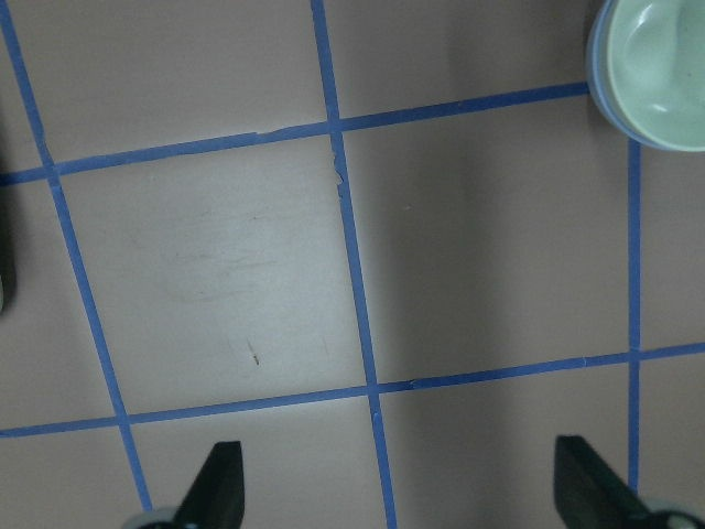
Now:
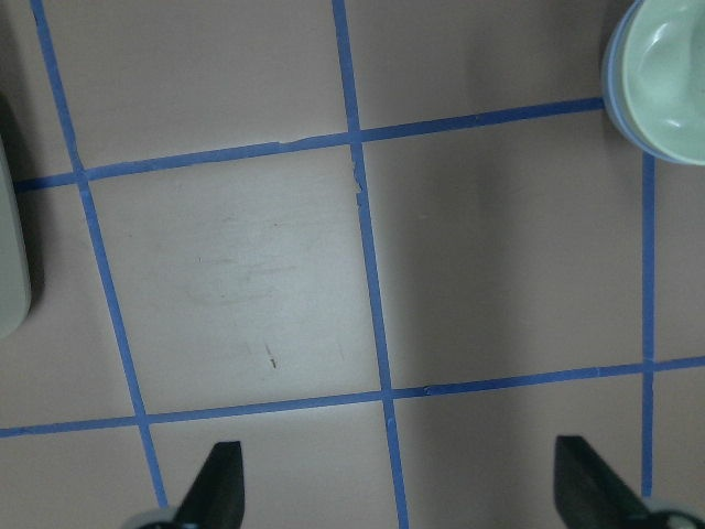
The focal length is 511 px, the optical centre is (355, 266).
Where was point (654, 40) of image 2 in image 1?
[640, 22]
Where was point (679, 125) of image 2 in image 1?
[665, 109]
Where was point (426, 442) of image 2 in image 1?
[414, 436]
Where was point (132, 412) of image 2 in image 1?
[112, 413]
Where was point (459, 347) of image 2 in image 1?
[445, 340]
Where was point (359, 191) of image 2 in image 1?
[340, 182]
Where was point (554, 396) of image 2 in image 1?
[541, 387]
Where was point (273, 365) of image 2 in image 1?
[256, 362]
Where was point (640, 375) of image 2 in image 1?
[626, 364]
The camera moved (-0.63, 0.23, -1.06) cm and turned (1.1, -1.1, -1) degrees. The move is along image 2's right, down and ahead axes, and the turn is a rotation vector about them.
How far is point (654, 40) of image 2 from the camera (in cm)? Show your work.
In image 1: (640, 22)
Lens distortion: small
Corrected for the turn = (640, 22) rotated by (-1.1, 1.1, 1) degrees = (655, 36)
Disparity in y = 36 - 40 = -4 px, too small to triangulate
Depth by eye ≈ 38.3 cm
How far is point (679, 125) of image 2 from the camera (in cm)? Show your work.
In image 1: (665, 109)
Lens distortion: small
Corrected for the turn = (665, 109) rotated by (-1.1, 1.1, 1) degrees = (679, 123)
Disparity in y = 123 - 125 = -2 px, too small to triangulate
Depth by eye ≈ 39.4 cm
